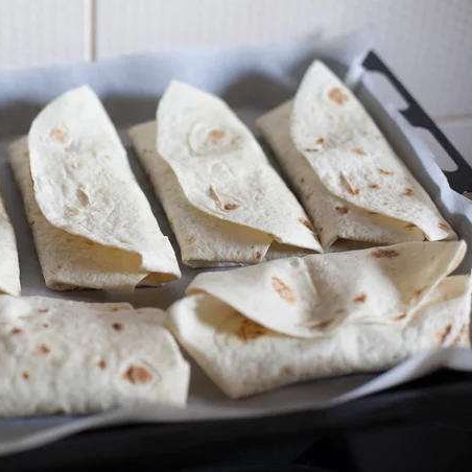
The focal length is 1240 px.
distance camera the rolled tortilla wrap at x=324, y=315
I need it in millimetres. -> Maybe 612 millimetres.
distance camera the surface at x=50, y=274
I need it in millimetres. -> Maybe 660 millimetres.
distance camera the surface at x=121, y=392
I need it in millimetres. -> Maybe 569 millimetres.
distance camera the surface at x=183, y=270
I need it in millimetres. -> Maybe 684 millimetres.
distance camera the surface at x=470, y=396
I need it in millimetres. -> Maybe 575 millimetres.
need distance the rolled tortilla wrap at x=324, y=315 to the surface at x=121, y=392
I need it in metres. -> It's about 0.112 metres.
